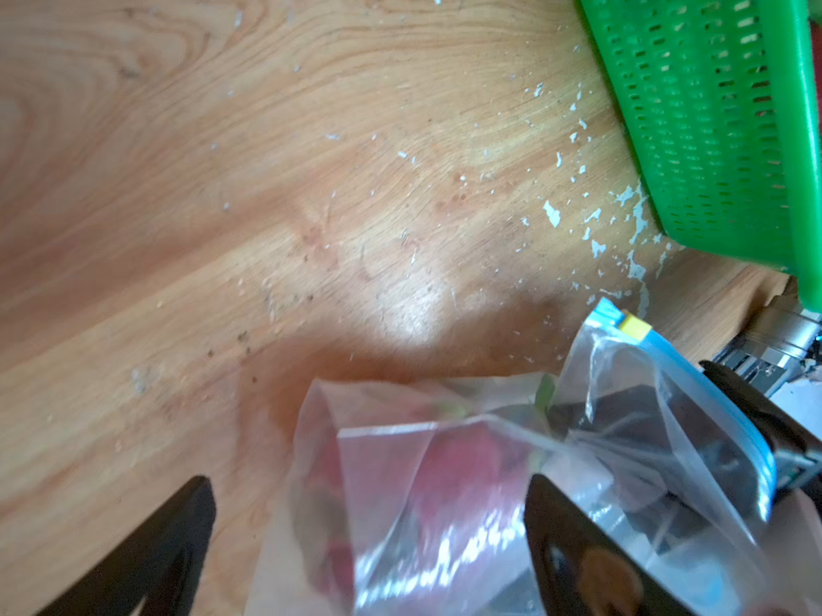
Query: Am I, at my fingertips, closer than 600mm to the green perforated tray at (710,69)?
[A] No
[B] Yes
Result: B
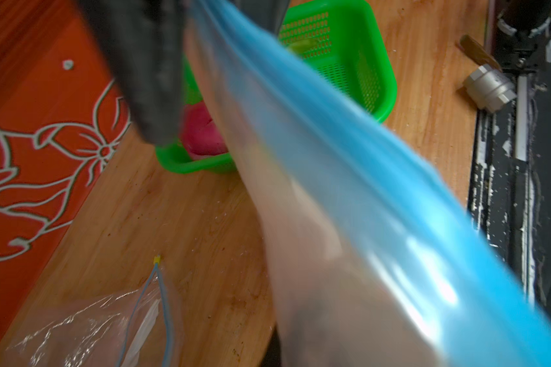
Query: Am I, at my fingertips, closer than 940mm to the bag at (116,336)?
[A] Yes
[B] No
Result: A
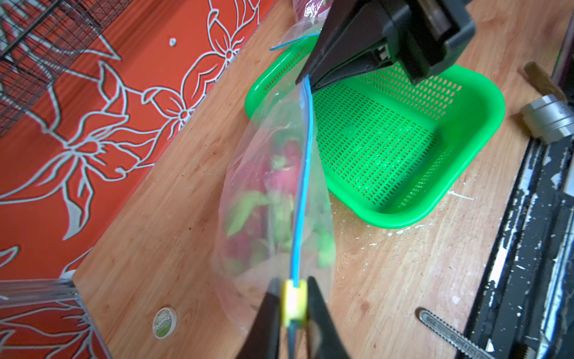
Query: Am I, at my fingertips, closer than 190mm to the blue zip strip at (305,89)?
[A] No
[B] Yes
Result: B
